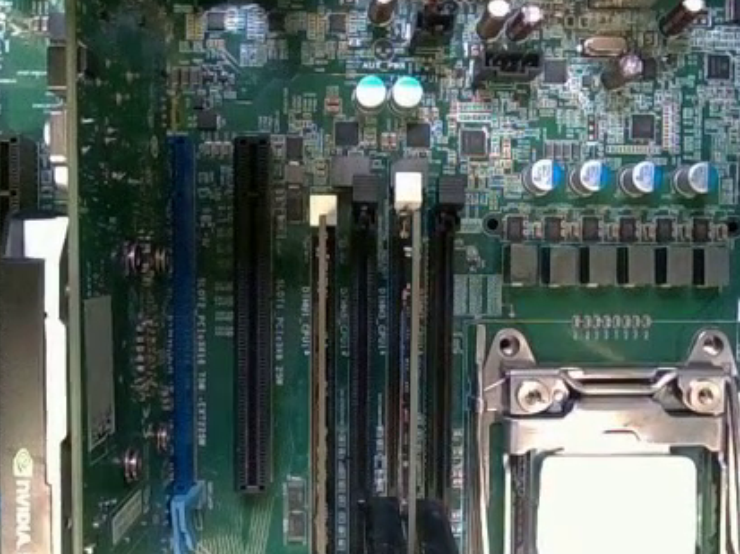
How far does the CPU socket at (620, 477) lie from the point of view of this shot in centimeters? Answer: Approximately 18.4 cm.
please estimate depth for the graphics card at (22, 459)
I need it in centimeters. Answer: Approximately 11.4 cm.
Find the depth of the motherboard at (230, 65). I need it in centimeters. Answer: Approximately 18.5 cm.
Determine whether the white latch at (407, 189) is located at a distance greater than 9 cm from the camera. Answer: Yes.
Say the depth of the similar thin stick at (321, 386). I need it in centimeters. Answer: Approximately 18.0 cm.
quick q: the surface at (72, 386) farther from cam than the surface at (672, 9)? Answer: No.
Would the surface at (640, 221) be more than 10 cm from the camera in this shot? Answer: Yes.
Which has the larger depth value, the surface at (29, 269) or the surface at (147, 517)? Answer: The surface at (147, 517).
